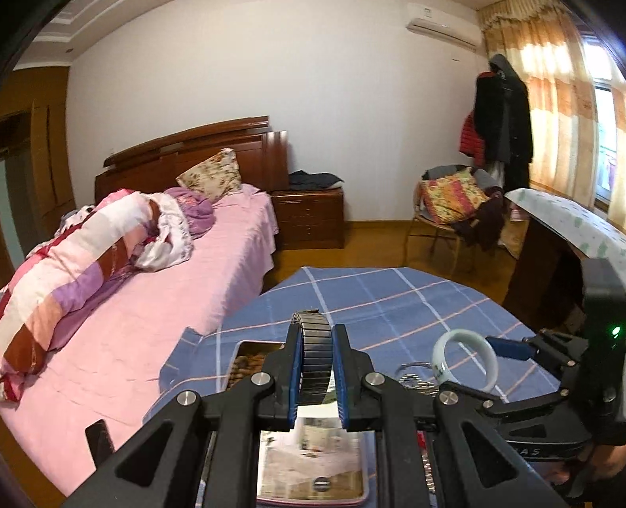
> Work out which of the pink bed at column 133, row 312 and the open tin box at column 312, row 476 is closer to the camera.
the open tin box
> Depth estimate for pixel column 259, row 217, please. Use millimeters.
1394 mm
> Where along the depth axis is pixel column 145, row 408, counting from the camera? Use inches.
13.1 in
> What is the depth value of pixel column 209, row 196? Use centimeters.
152.6 cm
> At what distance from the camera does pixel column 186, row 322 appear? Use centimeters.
58.5 cm
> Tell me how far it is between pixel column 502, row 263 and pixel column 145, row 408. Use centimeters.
244.5 cm
